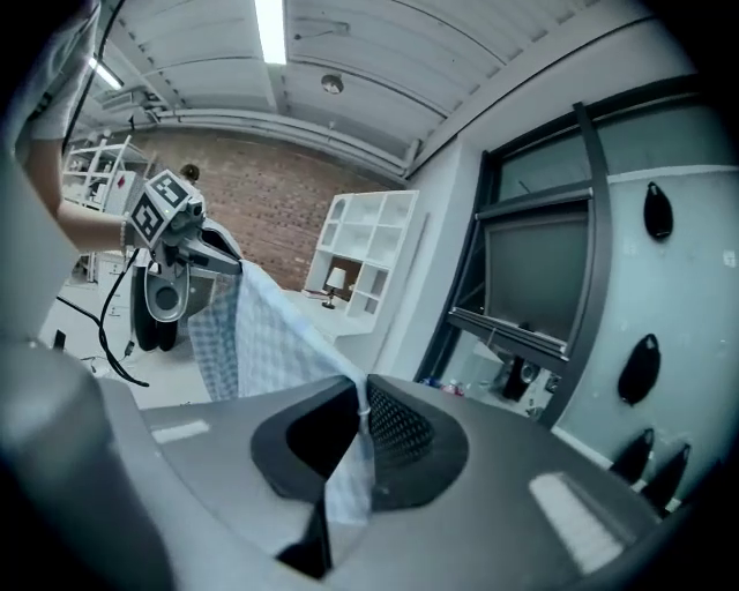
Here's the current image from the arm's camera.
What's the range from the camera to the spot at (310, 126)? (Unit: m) about 1.477 m
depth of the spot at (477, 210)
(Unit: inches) about 47.5 in
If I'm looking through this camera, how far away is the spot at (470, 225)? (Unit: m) about 1.230 m
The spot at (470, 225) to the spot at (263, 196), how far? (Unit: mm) about 2247 mm
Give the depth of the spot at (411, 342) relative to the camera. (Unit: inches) about 50.4 in
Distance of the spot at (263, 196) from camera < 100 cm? no
